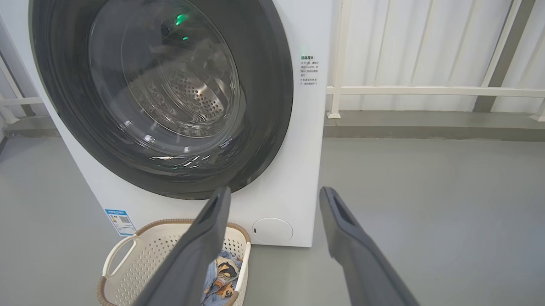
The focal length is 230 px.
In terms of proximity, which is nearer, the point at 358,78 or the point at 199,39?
the point at 199,39

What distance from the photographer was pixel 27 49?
0.38 meters

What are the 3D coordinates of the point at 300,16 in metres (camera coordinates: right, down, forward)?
(0.040, -0.195, 0.326)

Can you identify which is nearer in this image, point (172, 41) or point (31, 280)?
point (172, 41)

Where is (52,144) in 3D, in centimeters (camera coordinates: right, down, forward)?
(-127.2, -5.0, 124.9)

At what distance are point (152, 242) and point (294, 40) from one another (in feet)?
1.73

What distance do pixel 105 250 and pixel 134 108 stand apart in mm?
436

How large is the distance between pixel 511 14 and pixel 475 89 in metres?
0.33

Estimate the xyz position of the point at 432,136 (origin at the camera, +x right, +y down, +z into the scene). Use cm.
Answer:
(78.6, -8.4, 112.8)

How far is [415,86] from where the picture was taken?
1.12 m

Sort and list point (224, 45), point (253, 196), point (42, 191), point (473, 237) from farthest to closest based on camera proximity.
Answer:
point (42, 191) → point (473, 237) → point (253, 196) → point (224, 45)

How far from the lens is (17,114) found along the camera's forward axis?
132.8cm

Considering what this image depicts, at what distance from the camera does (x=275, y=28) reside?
0.992 feet

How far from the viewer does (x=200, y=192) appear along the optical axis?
1.530ft

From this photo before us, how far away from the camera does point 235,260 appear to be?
0.51 metres

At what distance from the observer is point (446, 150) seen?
102.8cm

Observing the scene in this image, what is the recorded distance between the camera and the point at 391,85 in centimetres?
116.3

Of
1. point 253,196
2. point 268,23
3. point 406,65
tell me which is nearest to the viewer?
point 268,23

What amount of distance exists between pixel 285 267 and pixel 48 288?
58.7 cm

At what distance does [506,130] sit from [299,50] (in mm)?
1252

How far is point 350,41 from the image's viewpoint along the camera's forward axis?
3.559ft

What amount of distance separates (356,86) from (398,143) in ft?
1.12

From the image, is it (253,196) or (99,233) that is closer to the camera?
(253,196)
